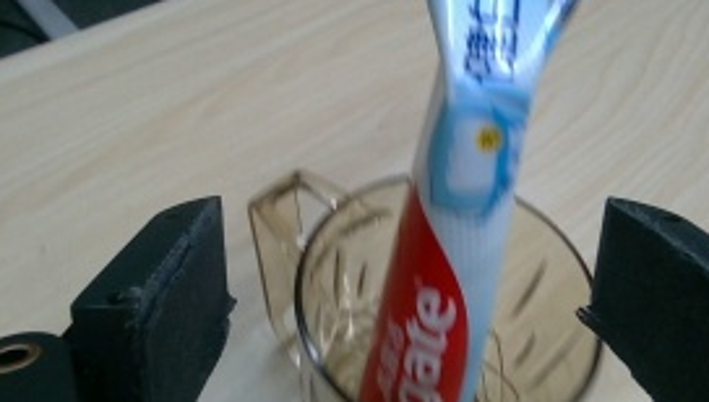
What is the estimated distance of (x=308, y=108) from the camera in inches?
13.01

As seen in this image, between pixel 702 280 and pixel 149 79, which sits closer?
pixel 702 280

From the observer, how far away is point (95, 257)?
0.256m

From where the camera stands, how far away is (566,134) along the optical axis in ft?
1.086

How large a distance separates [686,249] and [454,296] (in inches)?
2.56

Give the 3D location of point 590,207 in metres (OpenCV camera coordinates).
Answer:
(0.125, 0.003, 0.297)

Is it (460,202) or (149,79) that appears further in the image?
(149,79)

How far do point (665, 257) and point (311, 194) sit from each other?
213mm

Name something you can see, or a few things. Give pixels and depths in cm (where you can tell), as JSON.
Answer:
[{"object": "tube", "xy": [462, 168], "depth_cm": 12.7}, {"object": "cup", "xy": [332, 275]}]

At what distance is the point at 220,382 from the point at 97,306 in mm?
172

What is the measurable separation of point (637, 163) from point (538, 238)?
201 mm

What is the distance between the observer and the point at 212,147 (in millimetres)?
305

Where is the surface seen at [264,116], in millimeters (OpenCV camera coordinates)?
(-51, -48, 324)

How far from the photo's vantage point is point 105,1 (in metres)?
1.519

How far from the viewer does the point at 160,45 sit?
0.356 meters

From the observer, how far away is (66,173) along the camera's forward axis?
0.286 meters

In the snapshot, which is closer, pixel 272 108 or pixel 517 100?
pixel 517 100

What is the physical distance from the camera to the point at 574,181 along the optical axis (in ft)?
1.009
